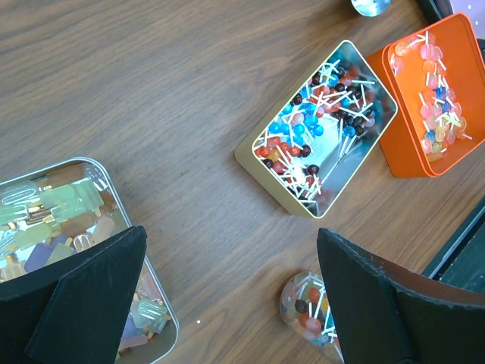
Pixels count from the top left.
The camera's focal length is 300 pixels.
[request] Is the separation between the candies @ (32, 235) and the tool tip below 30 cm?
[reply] Yes
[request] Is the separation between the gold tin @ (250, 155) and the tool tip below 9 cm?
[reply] No
